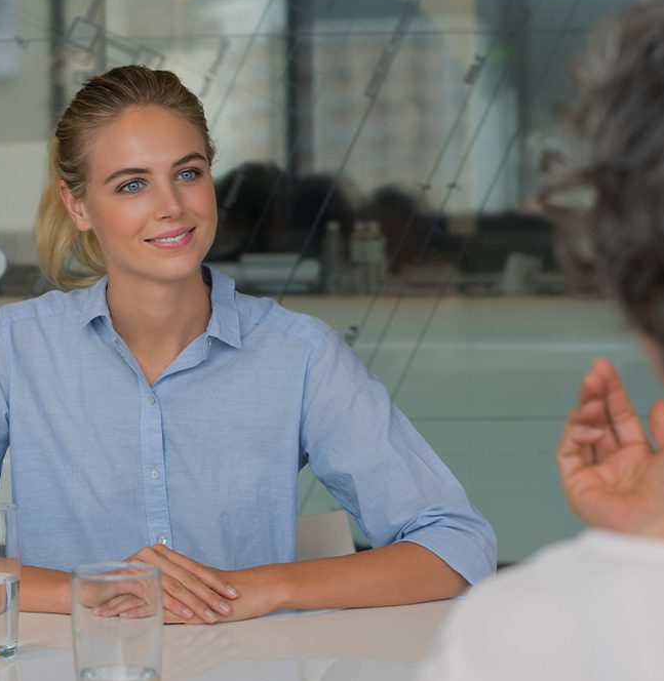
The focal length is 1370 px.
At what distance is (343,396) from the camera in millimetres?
2140

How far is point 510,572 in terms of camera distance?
0.74 m

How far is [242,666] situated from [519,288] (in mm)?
2507

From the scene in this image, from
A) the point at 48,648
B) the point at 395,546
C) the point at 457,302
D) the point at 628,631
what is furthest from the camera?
the point at 457,302

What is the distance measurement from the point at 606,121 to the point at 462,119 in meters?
3.15

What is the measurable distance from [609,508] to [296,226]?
290 centimetres

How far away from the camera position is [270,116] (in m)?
3.85

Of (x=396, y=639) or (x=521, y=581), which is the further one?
(x=396, y=639)

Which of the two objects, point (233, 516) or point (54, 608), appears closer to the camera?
point (54, 608)

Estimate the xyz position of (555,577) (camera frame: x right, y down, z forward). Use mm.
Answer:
(119, 127, 729)

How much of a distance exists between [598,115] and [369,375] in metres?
1.45

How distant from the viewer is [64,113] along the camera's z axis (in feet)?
7.57

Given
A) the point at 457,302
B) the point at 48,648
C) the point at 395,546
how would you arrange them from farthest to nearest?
the point at 457,302, the point at 395,546, the point at 48,648

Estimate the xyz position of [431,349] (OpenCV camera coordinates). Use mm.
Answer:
(282, 25, 3876)

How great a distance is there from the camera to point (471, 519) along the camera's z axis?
1973 millimetres

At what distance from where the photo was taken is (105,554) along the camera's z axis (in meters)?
2.16

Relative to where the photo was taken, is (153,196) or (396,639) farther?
(153,196)

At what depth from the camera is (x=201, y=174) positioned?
2242 mm

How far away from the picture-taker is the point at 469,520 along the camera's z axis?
1.97m

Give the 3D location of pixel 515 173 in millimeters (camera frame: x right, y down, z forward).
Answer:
(517, -470, 3850)

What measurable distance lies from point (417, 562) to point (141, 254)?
26.5 inches

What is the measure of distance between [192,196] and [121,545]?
0.57m

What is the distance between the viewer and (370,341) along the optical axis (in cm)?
389
